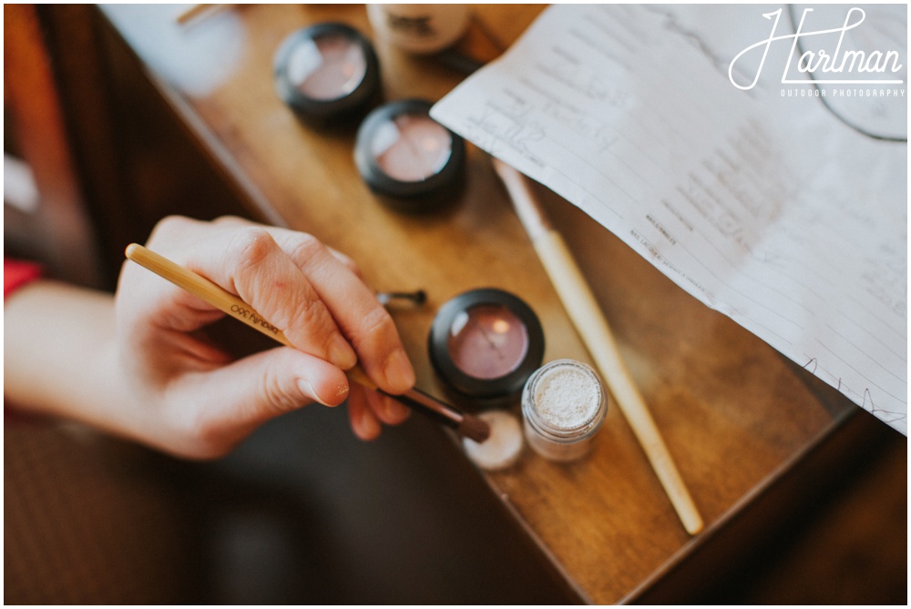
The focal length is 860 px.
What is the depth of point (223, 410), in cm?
29.0
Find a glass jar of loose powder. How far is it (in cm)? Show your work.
Location: (563, 410)
Edges: (554, 460), (571, 360)
Size in pixels = √((571 - 554)² + (460 - 360)²) = 101 px
Physical size ≈ 3.2 cm
Distance = focal length × physical size / size in pixels = 860 × 3.2 / 101 = 27.2 cm
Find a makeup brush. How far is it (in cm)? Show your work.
Location: (597, 339)
Edges: (496, 158), (698, 530)
Size in pixels = √((698 - 496)² + (530 - 158)²) = 423 px
Physical size ≈ 14.3 cm
Distance = focal length × physical size / size in pixels = 860 × 14.3 / 423 = 29.1 cm
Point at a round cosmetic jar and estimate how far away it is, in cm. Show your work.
Location: (486, 347)
Edges: (480, 407), (491, 288)
Size in pixels = √((491 - 480)² + (407 - 288)²) = 120 px
Physical size ≈ 4.1 cm
Distance = focal length × physical size / size in pixels = 860 × 4.1 / 120 = 29.4 cm
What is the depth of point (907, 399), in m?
0.264
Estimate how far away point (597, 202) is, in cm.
26.7
